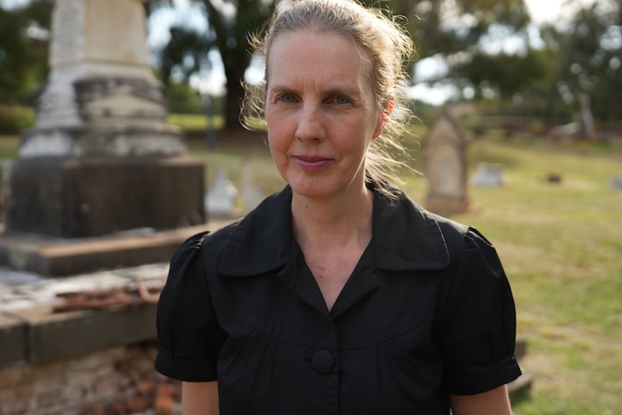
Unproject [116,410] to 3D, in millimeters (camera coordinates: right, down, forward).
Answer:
(-1139, 1186, 3699)

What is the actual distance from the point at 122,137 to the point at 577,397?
4242 millimetres

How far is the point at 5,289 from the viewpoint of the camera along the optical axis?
4.22 meters

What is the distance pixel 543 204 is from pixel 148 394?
1235 centimetres

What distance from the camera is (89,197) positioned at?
5.28 m

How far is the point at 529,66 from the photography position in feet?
98.3

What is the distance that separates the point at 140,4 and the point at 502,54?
27260 mm

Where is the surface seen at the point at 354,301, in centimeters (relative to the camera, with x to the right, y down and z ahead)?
(11, 24, 160)

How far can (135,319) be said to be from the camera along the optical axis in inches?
147

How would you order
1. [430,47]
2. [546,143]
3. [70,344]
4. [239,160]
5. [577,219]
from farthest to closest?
[546,143], [430,47], [239,160], [577,219], [70,344]

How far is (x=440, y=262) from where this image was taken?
1.62 m

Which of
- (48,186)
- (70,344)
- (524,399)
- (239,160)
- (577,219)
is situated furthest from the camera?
(239,160)

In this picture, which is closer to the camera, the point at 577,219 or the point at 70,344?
the point at 70,344

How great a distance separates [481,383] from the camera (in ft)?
5.21

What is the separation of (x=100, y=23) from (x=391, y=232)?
193 inches

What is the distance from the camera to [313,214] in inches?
69.9

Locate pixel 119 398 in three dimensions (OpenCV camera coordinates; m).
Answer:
(-1.14, 1.14, 3.77)

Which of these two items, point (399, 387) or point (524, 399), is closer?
point (399, 387)

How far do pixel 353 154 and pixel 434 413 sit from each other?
70 centimetres

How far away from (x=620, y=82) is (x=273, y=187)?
32.5 m

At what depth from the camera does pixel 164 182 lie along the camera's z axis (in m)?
5.77

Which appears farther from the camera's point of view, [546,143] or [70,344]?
[546,143]

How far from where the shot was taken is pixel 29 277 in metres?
4.61
